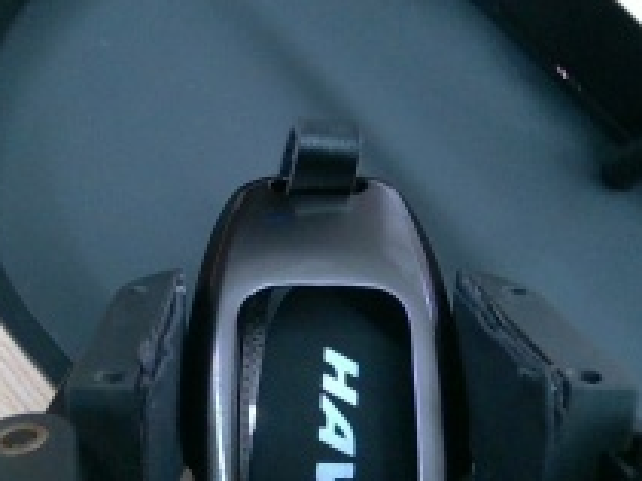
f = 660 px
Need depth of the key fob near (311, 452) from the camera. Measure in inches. Estimated at 3.3 inches.
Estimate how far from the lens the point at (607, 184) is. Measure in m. Close to 0.189 metres.
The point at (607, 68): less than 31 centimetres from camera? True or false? true
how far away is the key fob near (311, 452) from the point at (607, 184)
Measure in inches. About 5.4 inches, straight-line.
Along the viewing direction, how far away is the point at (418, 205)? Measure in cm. Its depth is about 18.1 centimetres.
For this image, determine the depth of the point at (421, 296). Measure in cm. Roughly 9.2 centimetres from the viewpoint.
